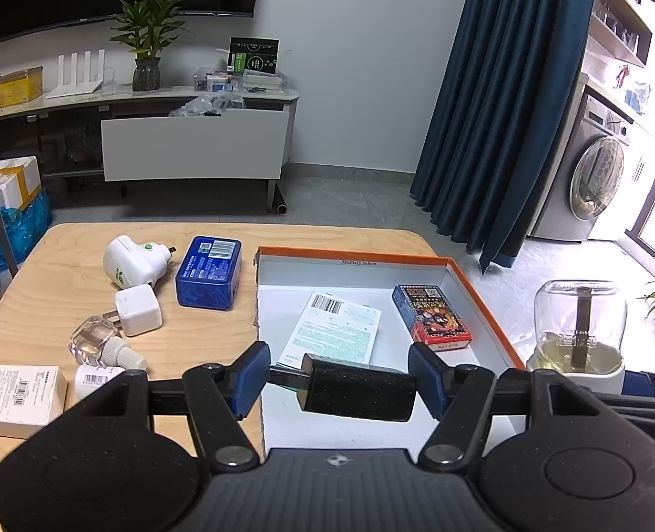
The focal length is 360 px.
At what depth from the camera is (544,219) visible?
154.3 centimetres

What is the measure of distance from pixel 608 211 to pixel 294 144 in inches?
76.67

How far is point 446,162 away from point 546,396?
4.954 ft

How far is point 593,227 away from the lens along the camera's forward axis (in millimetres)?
1754

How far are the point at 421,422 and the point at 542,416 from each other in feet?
0.76

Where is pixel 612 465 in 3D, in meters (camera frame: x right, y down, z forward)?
(0.053, 0.037, 0.042)

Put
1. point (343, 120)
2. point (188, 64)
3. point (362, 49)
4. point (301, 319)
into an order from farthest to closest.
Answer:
1. point (343, 120)
2. point (362, 49)
3. point (188, 64)
4. point (301, 319)

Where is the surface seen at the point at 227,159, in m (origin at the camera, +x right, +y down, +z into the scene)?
(-0.318, -0.336, 1.058)

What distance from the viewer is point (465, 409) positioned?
7.5 centimetres

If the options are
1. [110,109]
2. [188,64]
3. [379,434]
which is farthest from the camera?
[188,64]

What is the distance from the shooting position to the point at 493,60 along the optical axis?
3.542 ft

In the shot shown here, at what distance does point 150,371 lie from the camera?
0.27 meters

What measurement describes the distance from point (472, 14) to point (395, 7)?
332 millimetres

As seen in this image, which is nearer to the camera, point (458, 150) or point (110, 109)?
point (110, 109)

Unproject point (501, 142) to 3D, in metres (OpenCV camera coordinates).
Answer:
(0.639, -0.459, 1.147)

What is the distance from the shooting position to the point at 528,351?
0.93m

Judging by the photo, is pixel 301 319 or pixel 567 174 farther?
pixel 567 174

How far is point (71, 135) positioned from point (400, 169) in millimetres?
1520

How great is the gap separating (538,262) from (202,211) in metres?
1.45

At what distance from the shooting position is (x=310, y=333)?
11.62 inches

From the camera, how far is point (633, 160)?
1.49 meters

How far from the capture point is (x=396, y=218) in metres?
1.49

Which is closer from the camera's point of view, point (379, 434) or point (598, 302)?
point (598, 302)
